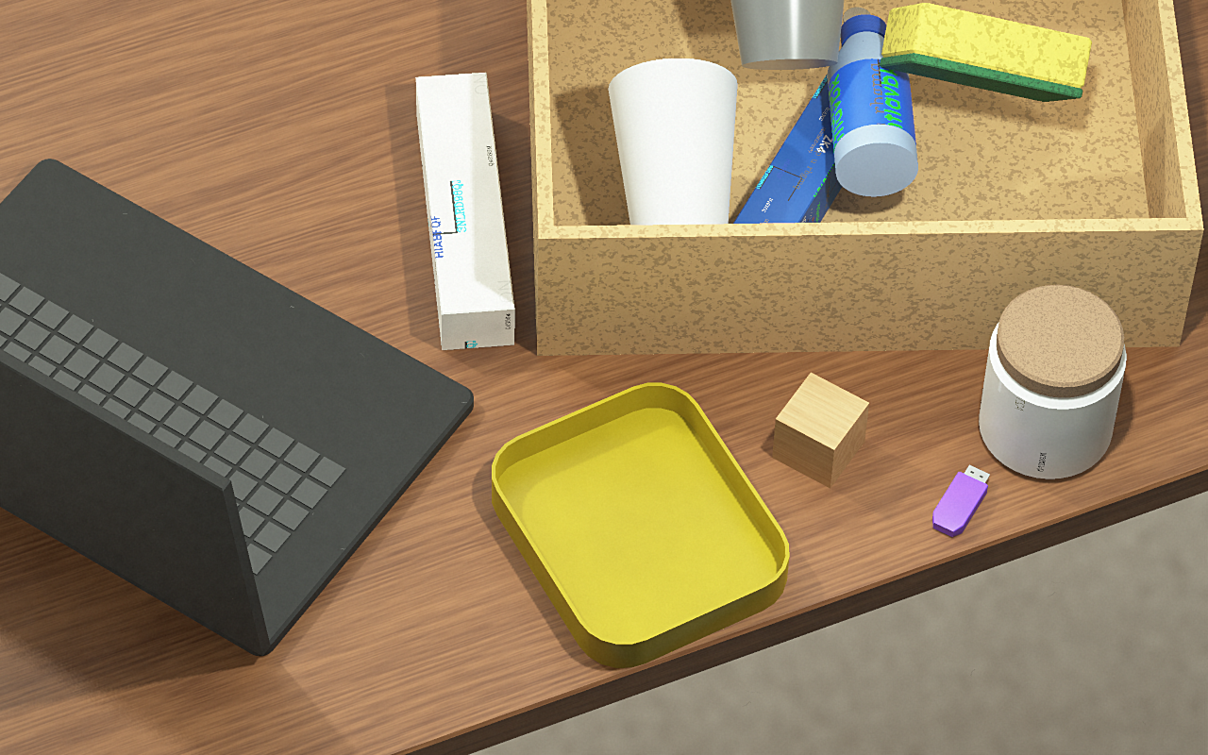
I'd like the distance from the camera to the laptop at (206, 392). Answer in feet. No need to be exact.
around 9ft
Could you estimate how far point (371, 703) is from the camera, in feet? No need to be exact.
around 9ft
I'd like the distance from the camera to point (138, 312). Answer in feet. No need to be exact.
around 9ft
